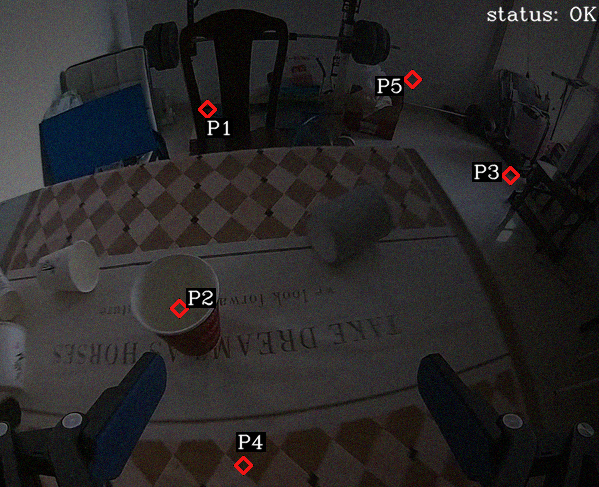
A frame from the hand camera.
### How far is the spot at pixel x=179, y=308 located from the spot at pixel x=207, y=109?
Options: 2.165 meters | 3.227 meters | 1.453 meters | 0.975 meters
2.165 meters

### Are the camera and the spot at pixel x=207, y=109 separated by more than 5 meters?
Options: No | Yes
No

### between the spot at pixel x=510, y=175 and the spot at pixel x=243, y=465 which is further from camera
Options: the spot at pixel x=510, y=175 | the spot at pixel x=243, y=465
the spot at pixel x=510, y=175

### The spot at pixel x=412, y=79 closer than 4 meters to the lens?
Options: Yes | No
Yes

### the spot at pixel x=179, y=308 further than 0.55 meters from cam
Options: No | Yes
No

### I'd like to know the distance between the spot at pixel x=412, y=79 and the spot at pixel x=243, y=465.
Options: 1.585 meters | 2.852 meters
2.852 meters

